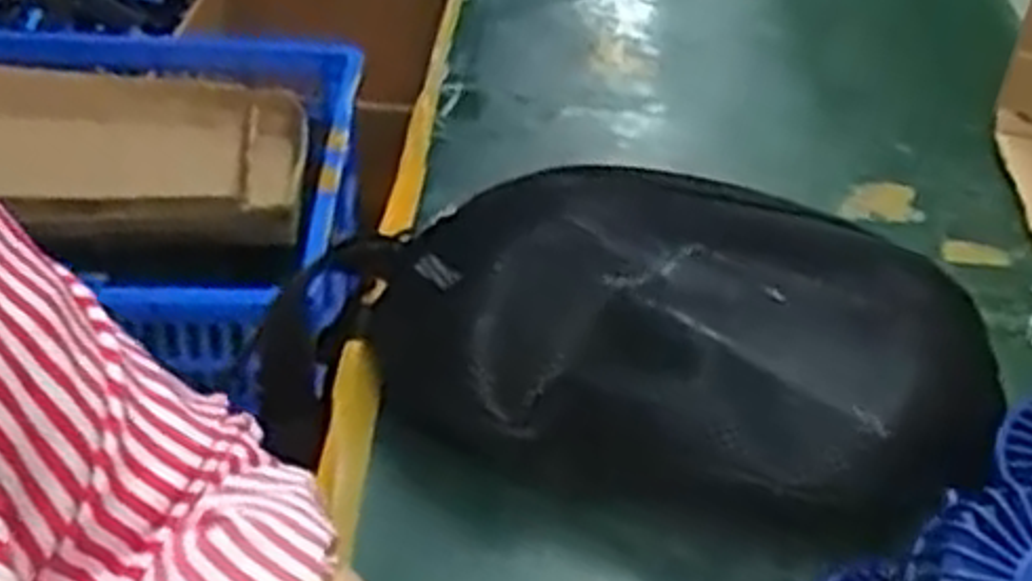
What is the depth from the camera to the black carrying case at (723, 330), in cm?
53.3
